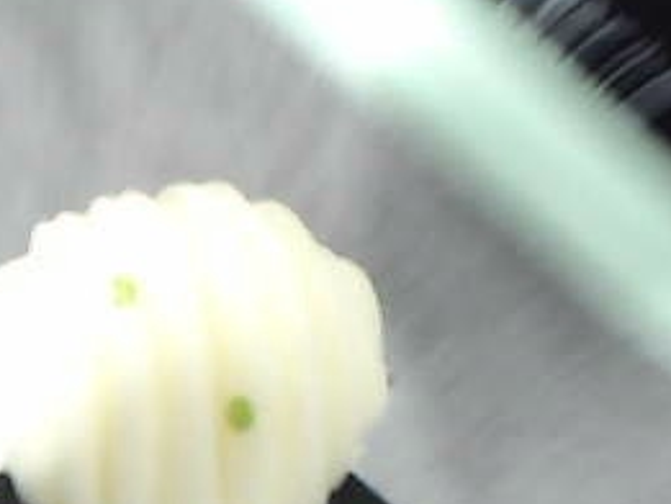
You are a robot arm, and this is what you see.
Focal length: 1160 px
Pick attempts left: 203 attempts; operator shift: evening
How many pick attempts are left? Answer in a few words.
203 attempts
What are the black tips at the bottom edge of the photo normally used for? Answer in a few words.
Gripping and holding things
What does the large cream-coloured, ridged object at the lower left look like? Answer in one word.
Bun
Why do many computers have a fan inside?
A fan moves air through the computer to keep its parts from overheating.
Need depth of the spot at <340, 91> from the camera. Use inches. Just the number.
9.5
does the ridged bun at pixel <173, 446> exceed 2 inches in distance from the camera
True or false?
true
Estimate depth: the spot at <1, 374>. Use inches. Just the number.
4.3
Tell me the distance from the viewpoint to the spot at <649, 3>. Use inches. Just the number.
7.1
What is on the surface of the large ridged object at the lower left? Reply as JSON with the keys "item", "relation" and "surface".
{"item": "two small green dots", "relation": "on", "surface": "large ridged object"}
